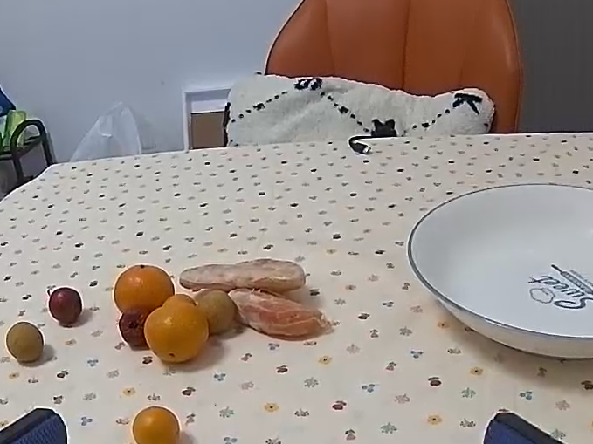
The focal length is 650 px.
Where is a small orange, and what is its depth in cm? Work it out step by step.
Pixel: (139, 288)
Edge pixels: (113, 289), (174, 289)
Apparent size = 174 - 113 = 61 px
Actual size ≈ 4.3 cm
Distance from the camera = focal length × actual size / apparent size = 650 × 4.3 / 61 = 45.8 cm
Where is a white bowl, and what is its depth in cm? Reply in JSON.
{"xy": [547, 269], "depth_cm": 44.1}
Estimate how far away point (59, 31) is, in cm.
198.0
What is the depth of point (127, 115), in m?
1.88
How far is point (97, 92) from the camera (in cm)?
206.8
